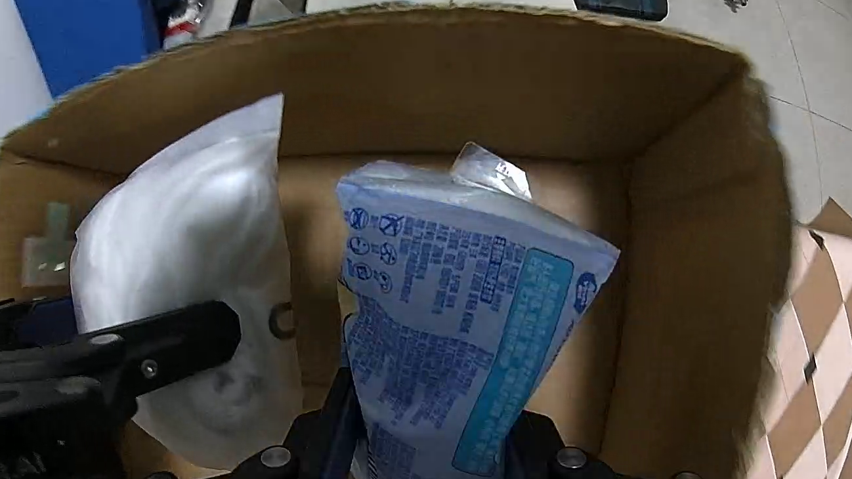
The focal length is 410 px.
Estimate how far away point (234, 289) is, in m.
0.111
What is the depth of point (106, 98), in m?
0.106
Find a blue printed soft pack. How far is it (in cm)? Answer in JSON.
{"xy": [470, 283], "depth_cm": 8.1}
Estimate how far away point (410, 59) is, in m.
0.099
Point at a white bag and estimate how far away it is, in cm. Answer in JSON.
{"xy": [193, 226], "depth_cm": 9.8}
